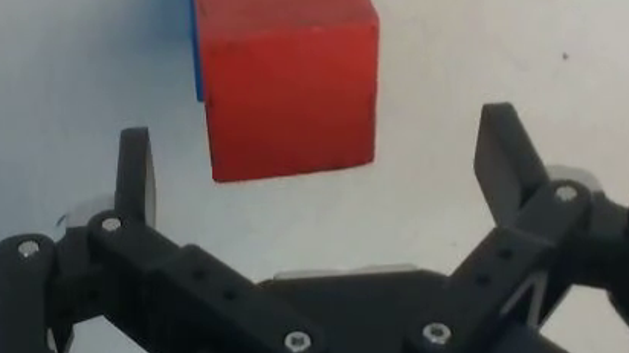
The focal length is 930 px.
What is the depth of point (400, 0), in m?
0.354
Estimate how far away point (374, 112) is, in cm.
26.7
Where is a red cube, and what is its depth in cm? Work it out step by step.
Location: (286, 29)
Edge pixels: (203, 76), (378, 57)
Apparent span = √((378 - 203)² + (76 - 57)²) = 176 px
True span ≈ 4.8 cm
Distance from the camera = focal length · true span / apparent span = 930 · 4.8 / 176 = 25.4 cm
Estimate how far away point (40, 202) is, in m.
0.406
